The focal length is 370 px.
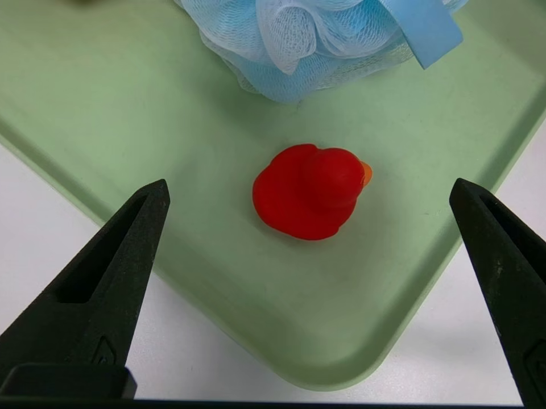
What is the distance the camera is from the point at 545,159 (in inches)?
8.17

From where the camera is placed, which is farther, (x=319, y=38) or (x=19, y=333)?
(x=319, y=38)

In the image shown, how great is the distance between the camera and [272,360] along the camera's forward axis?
0.566 ft

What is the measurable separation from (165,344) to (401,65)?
19.5 centimetres

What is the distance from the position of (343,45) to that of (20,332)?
0.13 meters

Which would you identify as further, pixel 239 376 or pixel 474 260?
pixel 239 376

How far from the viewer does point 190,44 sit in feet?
0.67

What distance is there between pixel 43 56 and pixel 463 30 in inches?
9.38

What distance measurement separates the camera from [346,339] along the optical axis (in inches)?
6.99

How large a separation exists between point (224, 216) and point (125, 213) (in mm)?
89

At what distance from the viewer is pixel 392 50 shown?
0.482 ft

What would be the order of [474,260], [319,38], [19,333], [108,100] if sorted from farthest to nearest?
[108,100] > [319,38] > [474,260] > [19,333]

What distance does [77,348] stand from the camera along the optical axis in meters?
0.06

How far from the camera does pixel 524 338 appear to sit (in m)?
0.08

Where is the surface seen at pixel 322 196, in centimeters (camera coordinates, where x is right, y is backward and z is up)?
(2.1, -15.8, 0.3)

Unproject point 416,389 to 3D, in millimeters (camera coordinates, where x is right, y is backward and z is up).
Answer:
(70, -177, -90)

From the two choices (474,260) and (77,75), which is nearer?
(474,260)

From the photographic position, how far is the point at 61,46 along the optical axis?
0.20 metres

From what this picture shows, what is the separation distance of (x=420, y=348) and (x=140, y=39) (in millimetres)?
219

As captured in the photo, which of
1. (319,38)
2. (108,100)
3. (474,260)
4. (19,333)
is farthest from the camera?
(108,100)

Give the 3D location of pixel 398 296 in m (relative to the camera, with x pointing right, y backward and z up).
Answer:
(0.063, -0.183, -0.046)

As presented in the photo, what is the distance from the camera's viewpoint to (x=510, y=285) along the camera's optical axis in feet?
0.28

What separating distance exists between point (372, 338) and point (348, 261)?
0.126ft
